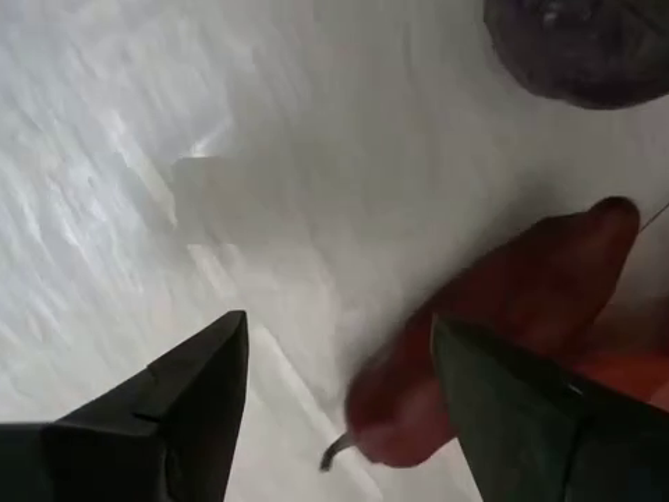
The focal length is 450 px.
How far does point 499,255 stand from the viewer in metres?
0.181

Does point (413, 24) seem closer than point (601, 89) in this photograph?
No

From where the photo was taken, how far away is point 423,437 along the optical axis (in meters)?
0.170

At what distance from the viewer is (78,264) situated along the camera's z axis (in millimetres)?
174

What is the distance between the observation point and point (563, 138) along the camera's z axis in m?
0.180

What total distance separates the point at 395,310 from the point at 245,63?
4.45 inches

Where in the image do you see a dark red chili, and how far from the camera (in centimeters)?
(503, 321), 16.7 centimeters

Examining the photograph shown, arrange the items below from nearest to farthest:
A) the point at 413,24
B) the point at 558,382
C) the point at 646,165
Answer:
the point at 558,382 → the point at 413,24 → the point at 646,165

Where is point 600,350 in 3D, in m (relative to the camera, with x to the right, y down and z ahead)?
(0.110, 0.042, 0.196)

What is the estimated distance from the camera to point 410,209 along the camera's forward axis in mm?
181

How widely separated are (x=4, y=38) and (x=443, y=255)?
0.183 meters

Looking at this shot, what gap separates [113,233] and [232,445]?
115 millimetres

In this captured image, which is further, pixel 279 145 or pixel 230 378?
pixel 279 145

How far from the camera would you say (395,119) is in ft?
0.563

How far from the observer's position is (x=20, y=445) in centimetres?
3.3

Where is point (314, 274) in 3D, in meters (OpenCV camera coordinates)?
(-0.009, 0.009, 0.184)

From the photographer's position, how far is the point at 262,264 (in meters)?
0.181

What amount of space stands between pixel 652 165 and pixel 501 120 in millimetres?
65
